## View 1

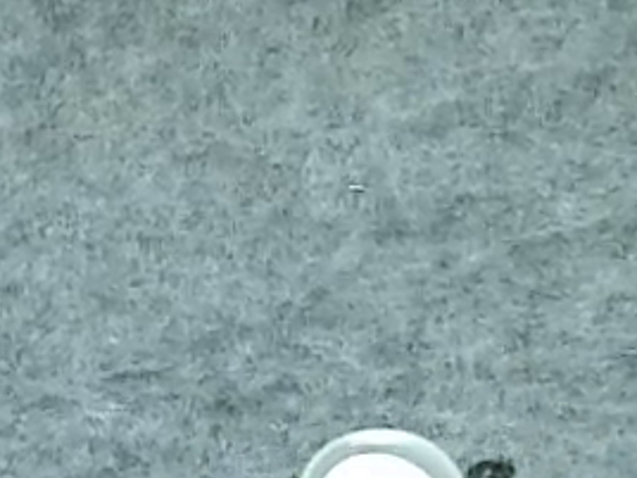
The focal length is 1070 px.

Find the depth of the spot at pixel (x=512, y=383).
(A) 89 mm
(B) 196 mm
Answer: B
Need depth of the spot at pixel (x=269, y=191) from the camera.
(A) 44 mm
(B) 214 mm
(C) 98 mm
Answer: B
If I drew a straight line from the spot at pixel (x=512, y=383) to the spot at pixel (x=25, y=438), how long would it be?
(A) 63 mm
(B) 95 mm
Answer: B
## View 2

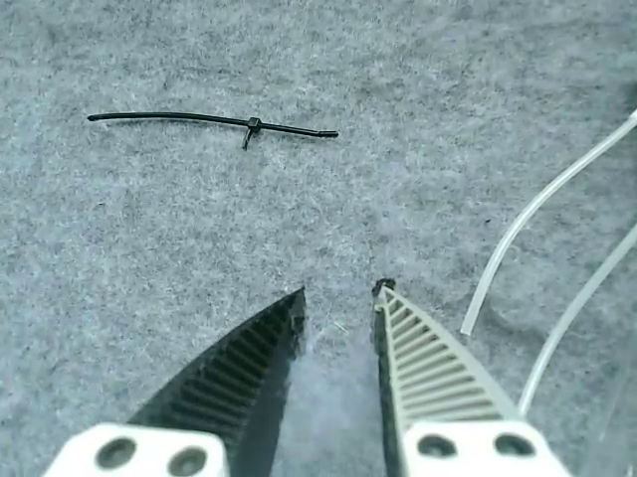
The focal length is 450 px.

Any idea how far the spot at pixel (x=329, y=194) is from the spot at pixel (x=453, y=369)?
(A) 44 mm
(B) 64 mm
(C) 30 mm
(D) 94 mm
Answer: D
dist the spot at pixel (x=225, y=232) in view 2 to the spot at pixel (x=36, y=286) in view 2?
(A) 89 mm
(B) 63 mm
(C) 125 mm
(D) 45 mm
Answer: A
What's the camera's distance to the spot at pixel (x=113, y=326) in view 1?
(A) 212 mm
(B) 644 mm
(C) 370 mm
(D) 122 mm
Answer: A
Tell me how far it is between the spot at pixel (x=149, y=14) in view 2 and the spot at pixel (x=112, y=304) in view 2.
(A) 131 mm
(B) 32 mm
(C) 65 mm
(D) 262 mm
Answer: A
